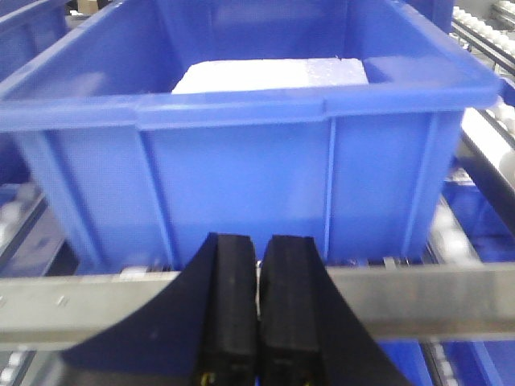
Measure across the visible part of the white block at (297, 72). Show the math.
Actual span ≈ 24.4 cm
Edge pixels: (182, 78), (364, 70)
Apparent span = √((364 - 182)² + (78 - 70)²) = 182 px
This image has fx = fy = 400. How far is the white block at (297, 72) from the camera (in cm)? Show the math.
Distance = focal length · actual span / apparent span = 400 · 24.4 / 182 = 53.6 cm
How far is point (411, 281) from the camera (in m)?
0.32
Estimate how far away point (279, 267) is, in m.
0.10
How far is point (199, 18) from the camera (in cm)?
65.6
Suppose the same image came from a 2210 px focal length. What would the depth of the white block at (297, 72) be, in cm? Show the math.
Distance = focal length · actual span / apparent span = 2210 · 24.4 / 182 = 296.3 cm
